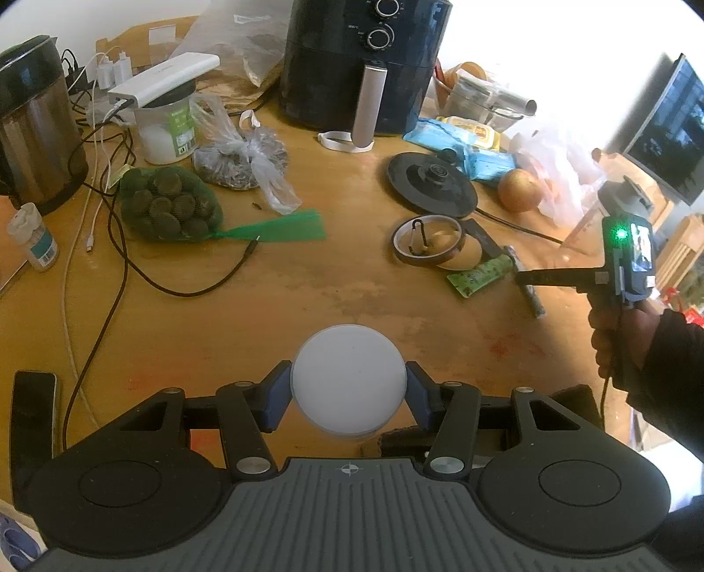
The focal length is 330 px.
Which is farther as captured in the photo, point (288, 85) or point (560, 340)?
point (288, 85)

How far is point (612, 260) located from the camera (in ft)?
0.767

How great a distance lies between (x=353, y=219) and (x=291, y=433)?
248mm

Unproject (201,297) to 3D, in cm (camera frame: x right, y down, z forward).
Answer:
(-14.0, 0.8, 28.7)

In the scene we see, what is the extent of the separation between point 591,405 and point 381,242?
0.285 m

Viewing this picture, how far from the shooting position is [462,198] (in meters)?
0.424

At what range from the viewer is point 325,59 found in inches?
14.53

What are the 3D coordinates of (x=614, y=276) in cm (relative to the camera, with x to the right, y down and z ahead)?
(25.3, -1.1, 23.0)

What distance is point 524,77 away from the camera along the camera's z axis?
65.7 cm

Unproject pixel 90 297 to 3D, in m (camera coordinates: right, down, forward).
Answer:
(-0.266, 0.010, 0.257)

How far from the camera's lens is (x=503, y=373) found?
0.990 ft

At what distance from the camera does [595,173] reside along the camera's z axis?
43.2 cm

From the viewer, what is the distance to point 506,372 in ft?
0.996

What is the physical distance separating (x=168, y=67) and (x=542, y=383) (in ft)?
1.961

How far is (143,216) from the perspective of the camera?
0.291 metres

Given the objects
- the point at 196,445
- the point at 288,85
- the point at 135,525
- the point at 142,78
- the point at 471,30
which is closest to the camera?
the point at 135,525

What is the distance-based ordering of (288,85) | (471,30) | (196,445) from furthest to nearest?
(471,30) → (288,85) → (196,445)

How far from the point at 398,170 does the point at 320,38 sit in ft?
0.735

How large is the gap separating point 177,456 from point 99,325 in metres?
0.278

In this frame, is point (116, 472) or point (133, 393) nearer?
point (116, 472)

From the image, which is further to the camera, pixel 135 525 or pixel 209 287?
pixel 209 287

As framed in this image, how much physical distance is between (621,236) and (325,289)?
0.305 metres

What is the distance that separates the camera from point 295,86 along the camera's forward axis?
421mm
